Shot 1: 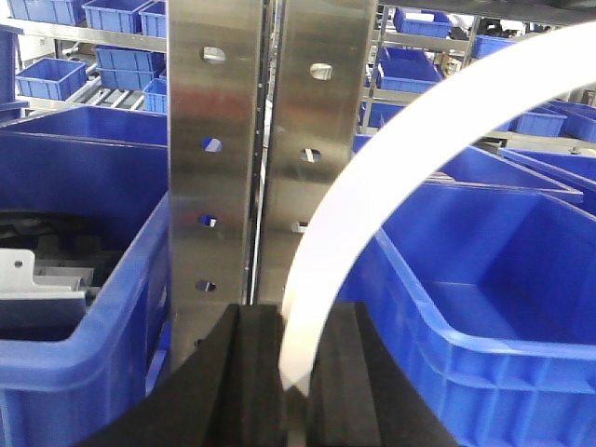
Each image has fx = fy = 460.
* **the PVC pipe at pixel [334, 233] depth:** 3.9 inches
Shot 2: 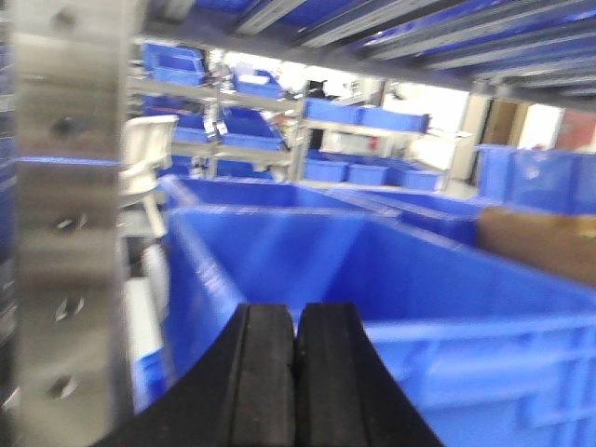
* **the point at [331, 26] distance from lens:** 33.0 inches
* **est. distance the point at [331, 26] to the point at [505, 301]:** 22.7 inches
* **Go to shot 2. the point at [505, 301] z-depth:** 18.5 inches
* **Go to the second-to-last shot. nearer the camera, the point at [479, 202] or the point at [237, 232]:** the point at [237, 232]
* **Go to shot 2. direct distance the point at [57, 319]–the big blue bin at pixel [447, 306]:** 16.8 inches
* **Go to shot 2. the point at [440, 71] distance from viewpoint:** 42.1 inches
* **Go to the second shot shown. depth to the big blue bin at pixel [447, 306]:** 21.3 inches
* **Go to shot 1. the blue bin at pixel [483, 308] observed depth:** 26.7 inches
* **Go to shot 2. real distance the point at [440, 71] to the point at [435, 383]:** 36.1 inches
